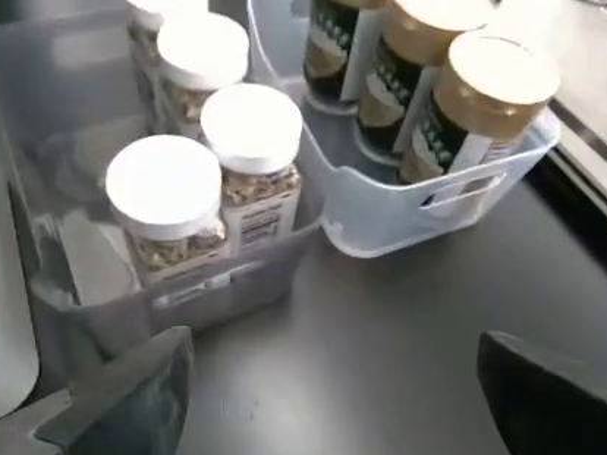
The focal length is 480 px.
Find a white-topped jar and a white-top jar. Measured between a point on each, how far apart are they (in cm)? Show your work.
White-topped jar: at (203, 43), depth ≈ 24.4 cm
White-top jar: at (163, 170), depth ≈ 19.8 cm
Difference across the image ≈ 7.5 cm
Depth difference = 24.4 - 19.8 = 4.6 cm
Straight-line distance = √(difference across the image² + depth difference²) = √(7.5² + 4.6²) = 8.8 cm
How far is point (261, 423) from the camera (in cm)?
26.2
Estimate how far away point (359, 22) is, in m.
0.310
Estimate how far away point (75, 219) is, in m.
0.315
